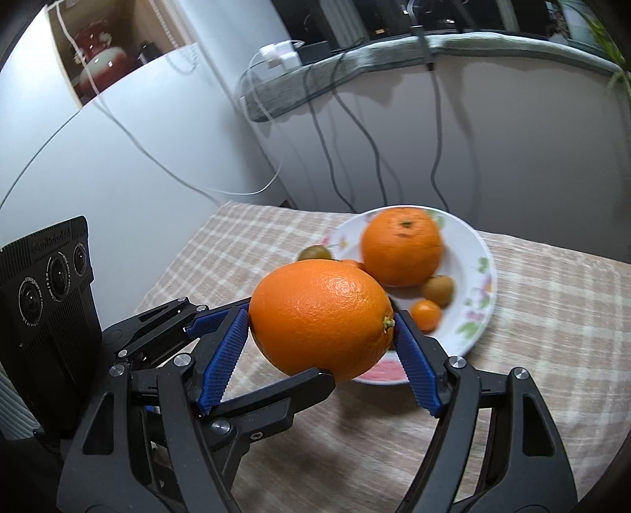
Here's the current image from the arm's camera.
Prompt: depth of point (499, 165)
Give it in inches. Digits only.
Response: 11.3

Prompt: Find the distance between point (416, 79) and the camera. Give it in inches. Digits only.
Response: 10.5

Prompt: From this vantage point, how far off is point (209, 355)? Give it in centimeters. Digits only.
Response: 7.5

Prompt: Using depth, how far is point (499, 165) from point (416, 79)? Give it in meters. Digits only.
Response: 0.184

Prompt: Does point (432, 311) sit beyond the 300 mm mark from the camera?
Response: No

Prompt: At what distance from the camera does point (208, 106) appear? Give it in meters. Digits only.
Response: 0.446

